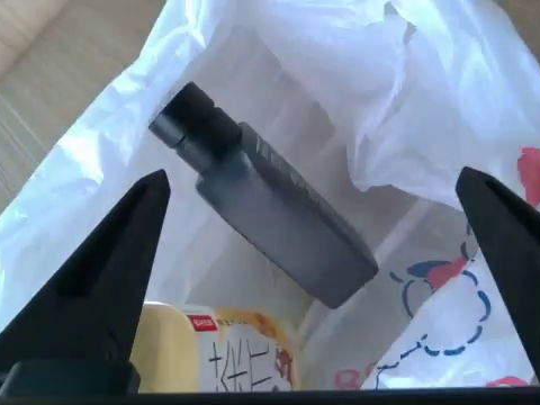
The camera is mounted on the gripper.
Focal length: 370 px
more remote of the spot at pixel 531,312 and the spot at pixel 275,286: the spot at pixel 275,286
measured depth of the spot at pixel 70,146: 7.3 inches
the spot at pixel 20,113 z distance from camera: 15.1 inches
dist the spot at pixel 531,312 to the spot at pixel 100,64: 15.9 inches
